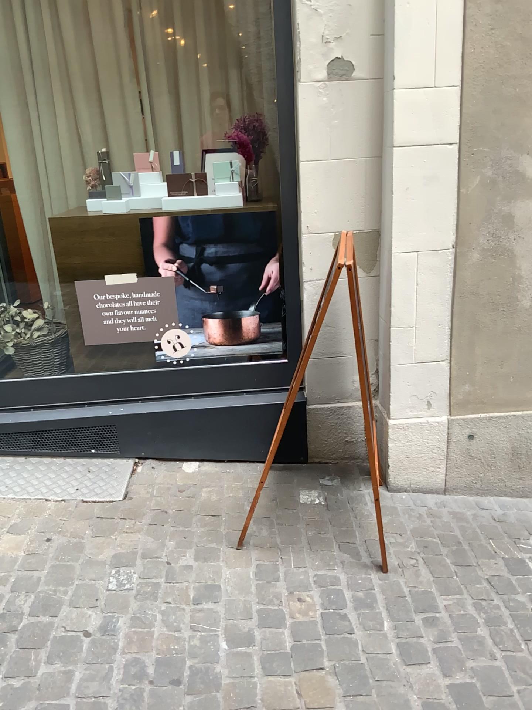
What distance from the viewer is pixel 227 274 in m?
2.63

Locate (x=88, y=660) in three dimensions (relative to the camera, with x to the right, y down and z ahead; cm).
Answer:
(-53, 93, 176)

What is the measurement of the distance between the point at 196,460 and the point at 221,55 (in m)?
1.97

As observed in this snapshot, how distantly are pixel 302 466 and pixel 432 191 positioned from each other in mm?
1384

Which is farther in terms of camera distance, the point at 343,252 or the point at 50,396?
the point at 50,396

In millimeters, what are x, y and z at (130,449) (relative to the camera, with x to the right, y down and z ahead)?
(-635, 481, 2779)

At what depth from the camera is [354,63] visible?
2311 millimetres

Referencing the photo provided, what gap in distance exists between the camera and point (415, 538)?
2.39 m

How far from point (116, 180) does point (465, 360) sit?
185 cm

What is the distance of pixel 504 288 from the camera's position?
2.41 metres

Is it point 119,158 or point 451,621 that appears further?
point 119,158

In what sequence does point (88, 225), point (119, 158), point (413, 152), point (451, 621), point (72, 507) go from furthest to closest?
point (119, 158), point (88, 225), point (72, 507), point (413, 152), point (451, 621)

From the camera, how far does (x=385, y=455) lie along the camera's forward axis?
263 centimetres

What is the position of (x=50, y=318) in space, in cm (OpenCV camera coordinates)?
(-117, -15, 322)

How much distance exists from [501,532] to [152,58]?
2695mm

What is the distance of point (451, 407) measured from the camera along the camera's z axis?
2.60m

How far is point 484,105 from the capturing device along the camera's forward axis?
2.25 meters

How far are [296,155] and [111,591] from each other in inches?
70.7

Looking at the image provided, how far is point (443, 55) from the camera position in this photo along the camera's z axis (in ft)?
7.17

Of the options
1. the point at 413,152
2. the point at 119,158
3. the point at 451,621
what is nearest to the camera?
the point at 451,621

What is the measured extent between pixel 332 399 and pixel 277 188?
988 millimetres

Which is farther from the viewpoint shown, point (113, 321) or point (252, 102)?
point (252, 102)

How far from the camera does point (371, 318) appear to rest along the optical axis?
248 cm
